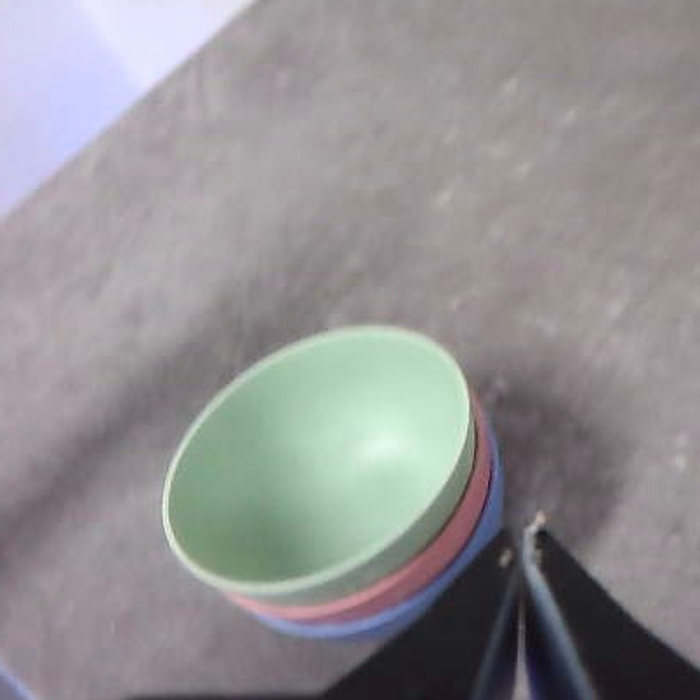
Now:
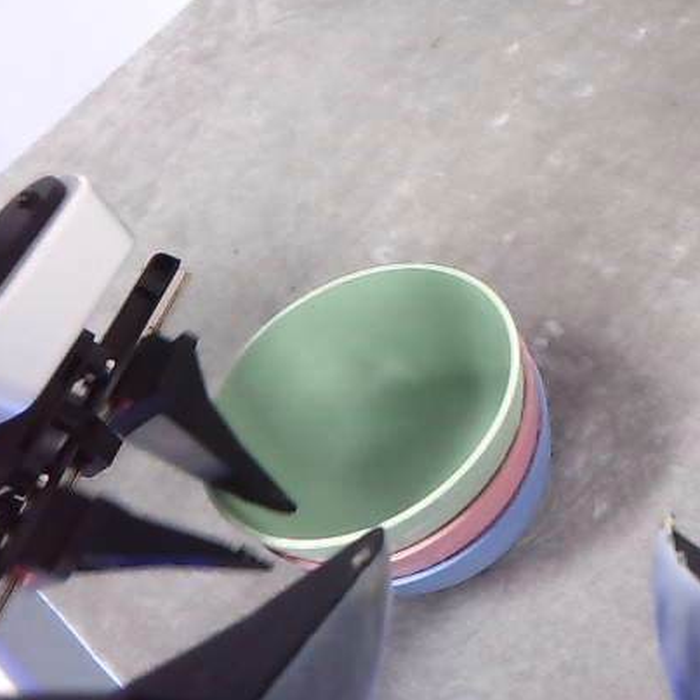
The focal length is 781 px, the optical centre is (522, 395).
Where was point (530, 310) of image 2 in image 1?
[479, 368]
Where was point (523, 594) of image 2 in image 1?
hidden
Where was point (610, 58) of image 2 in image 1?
[543, 139]
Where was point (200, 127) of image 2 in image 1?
[153, 211]
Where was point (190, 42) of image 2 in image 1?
[142, 133]
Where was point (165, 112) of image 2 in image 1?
[118, 198]
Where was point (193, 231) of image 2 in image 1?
[149, 309]
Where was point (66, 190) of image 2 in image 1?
moved
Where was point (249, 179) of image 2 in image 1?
[202, 259]
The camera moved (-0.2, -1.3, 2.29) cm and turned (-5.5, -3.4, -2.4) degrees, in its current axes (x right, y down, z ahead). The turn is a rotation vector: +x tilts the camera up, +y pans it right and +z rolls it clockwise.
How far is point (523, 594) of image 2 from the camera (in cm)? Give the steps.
In image 1: hidden, so can't triangulate
Depth ≈ 38.9 cm
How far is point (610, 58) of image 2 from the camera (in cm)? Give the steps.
In image 1: (543, 139)
Lens distortion: small
Corrected for the turn = (543, 139) rotated by (5.5, 3.4, 2.4) degrees = (604, 54)
Shift in x = 604 - 610 = -6 px, too small to triangulate
Depth ≈ 58.1 cm
